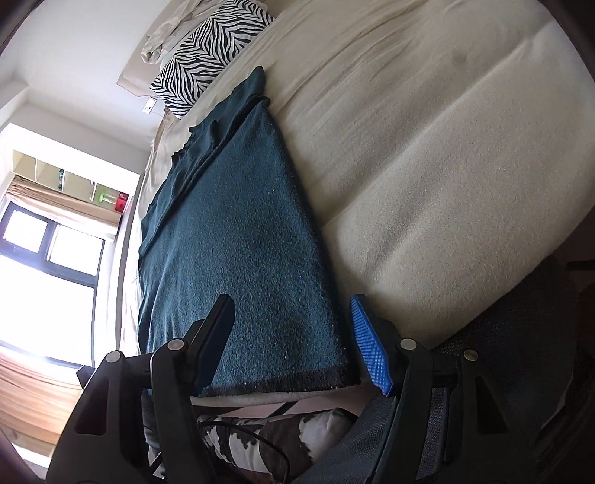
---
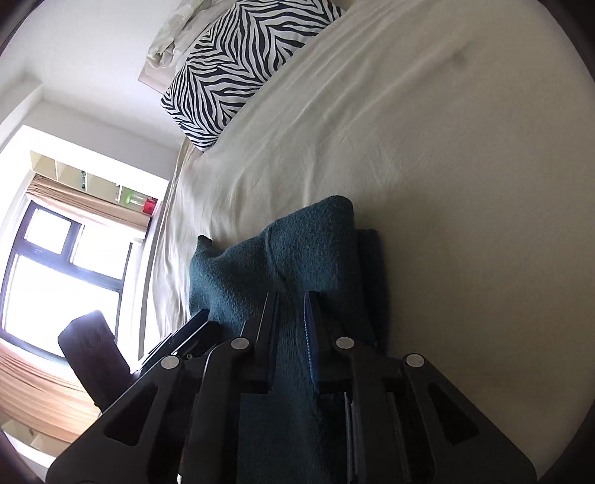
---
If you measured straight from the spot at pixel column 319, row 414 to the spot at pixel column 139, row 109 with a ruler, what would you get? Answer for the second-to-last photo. 235.2 cm
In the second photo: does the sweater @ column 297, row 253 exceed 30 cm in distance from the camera no
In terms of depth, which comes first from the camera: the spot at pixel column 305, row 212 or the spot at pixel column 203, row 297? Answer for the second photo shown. the spot at pixel column 305, row 212
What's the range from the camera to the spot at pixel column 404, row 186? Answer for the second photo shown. 12.6 cm
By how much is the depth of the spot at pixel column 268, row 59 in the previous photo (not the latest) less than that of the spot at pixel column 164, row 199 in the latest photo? 122.0 cm
